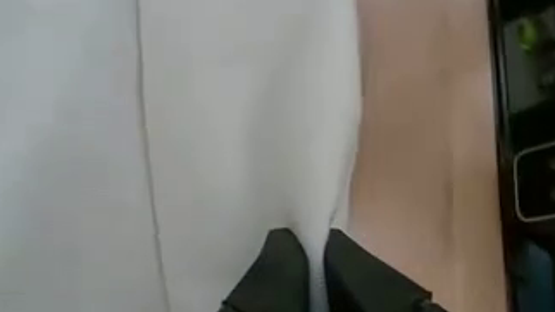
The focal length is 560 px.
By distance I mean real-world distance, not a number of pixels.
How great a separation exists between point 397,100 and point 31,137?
184 millimetres

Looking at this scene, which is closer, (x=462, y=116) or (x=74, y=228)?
(x=74, y=228)

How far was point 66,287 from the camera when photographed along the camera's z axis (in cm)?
12.7

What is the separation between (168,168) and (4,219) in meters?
0.048

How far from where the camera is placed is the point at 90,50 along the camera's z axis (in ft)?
0.502

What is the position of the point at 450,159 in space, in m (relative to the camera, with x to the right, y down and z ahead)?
(0.089, 0.002, 0.293)

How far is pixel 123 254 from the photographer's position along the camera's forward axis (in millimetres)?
140

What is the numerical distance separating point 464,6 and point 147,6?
0.914 ft

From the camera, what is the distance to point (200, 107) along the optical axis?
16.9cm

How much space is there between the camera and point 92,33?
0.155 metres

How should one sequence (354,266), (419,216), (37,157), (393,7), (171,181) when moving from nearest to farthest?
(354,266), (37,157), (171,181), (419,216), (393,7)

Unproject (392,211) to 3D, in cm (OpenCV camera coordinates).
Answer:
(4.8, 2.3, 23.8)

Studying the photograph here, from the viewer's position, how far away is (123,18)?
166 mm

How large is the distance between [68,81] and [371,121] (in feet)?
0.466

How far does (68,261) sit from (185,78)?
0.068 meters

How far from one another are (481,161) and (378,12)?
0.104 meters

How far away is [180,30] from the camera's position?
0.584ft

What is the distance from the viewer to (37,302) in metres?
0.121

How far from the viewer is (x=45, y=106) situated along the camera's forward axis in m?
0.138

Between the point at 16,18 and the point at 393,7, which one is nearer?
the point at 16,18

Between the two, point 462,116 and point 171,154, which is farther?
point 462,116

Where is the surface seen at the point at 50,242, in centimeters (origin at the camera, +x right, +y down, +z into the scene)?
(-5.3, 2.0, 12.8)

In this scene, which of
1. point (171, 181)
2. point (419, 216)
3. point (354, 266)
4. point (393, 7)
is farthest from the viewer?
point (393, 7)
